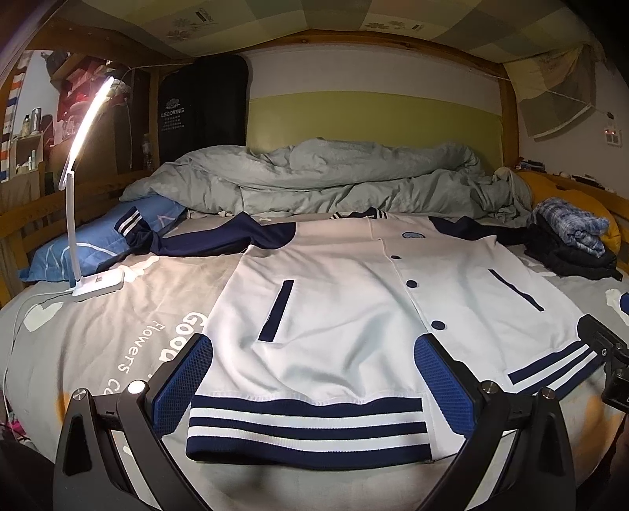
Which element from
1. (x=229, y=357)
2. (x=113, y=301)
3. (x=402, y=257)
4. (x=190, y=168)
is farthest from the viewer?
(x=190, y=168)

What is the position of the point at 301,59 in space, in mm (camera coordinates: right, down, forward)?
(-64, -1043, 892)

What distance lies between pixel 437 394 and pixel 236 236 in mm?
538

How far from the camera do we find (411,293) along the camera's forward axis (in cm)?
34.6

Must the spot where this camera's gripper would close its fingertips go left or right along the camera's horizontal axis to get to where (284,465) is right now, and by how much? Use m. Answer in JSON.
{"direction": "left", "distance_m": 0.022}

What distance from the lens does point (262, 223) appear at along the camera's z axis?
0.745 meters

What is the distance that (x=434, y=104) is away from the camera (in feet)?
3.125

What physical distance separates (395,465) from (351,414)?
59mm

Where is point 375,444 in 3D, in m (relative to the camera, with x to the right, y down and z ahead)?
(0.046, 0.135, 0.141)

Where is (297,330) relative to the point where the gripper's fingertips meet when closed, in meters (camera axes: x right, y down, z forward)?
(-0.020, 0.041, 0.147)

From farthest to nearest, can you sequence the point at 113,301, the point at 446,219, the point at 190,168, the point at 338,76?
the point at 338,76 → the point at 190,168 → the point at 446,219 → the point at 113,301

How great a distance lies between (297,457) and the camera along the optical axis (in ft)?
0.426

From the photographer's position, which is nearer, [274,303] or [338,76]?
[274,303]

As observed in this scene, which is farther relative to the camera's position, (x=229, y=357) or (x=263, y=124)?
(x=263, y=124)

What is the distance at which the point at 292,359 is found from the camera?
221 mm

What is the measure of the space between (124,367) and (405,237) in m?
0.629

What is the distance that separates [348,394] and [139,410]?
177mm

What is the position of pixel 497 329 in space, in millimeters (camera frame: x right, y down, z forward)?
(232, 81, 233)

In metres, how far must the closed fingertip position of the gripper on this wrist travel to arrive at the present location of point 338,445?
0.100

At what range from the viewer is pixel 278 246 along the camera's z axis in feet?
1.893

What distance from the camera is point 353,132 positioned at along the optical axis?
104.7cm

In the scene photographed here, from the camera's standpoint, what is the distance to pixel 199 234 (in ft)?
2.060

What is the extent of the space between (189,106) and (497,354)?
1431mm

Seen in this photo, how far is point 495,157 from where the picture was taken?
103.3 cm

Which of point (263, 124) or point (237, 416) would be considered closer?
point (237, 416)

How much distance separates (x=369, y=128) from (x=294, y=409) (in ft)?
3.958

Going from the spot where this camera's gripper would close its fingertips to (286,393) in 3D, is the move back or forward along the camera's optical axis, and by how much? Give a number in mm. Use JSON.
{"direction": "forward", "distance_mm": 52}
